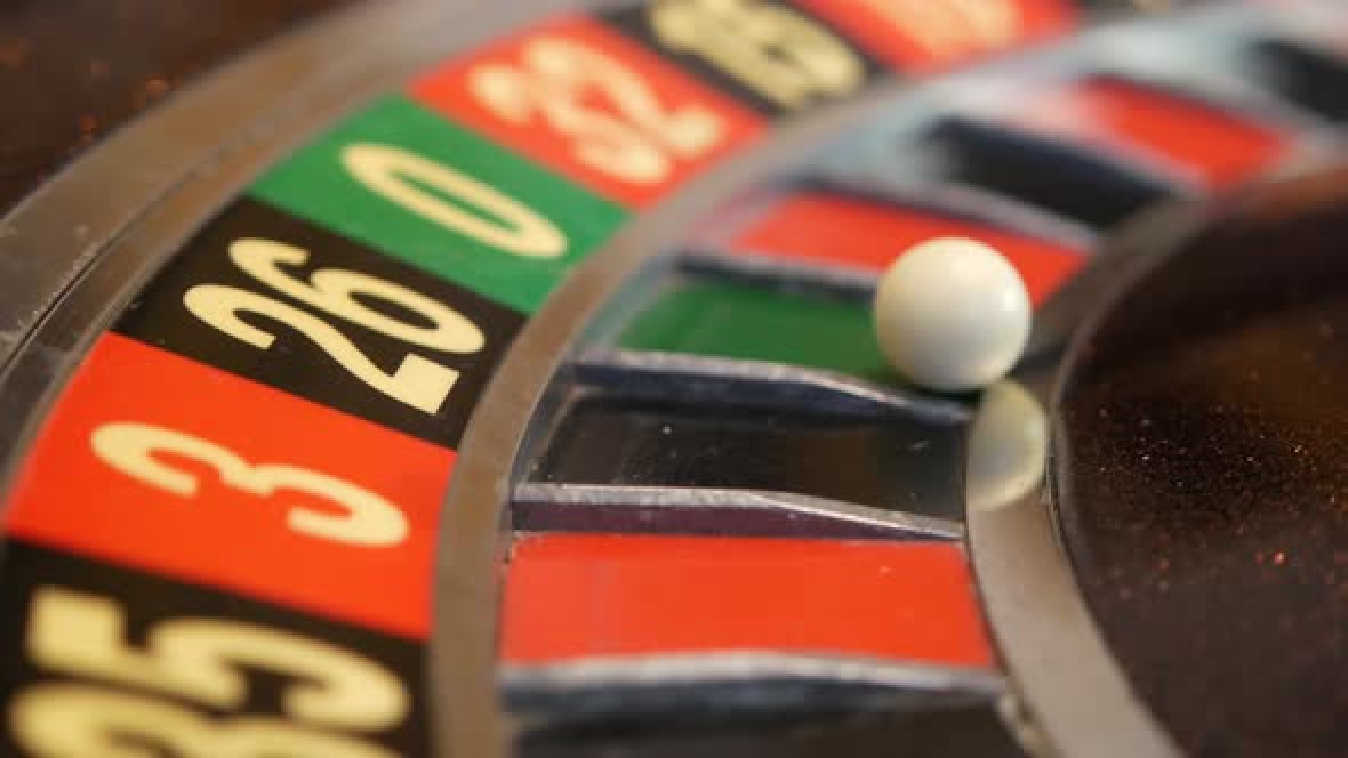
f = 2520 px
[request] Work out how far the spot at pixel 540,400 is from the camera's viewpoint. No need to be exact. Answer in a sentence.
[reply] The camera is 12 in from the spot at pixel 540,400.
[request] Estimate how far from the lens the shiny metal edge at 734,683 is. No need to be exact. Tell me briefly.
[reply] 11 in.
[request] For the log: distance between the white ball at 951,313 and the spot at pixel 261,106? No need to be exact. Tell me briefly.
[reply] Around 4 in.
[request] What is the depth value of the white ball at 951,313? No need to be exact. Tell me briefly.
[reply] Approximately 13 in.
